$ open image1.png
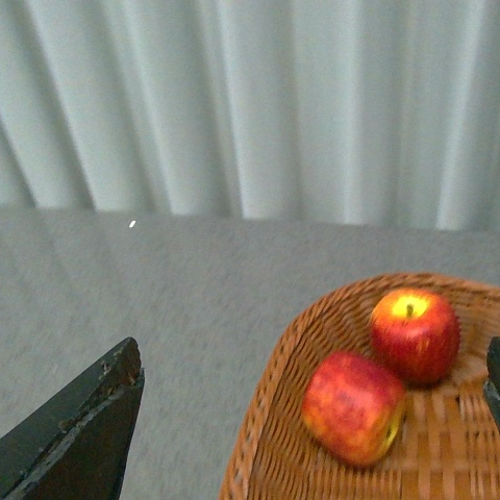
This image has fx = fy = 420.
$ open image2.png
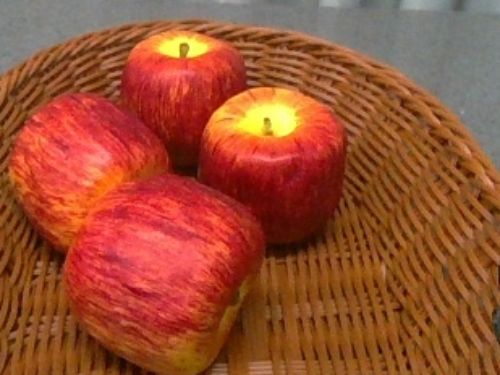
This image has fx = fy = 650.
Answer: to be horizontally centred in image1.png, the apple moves left.
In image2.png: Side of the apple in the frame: left.
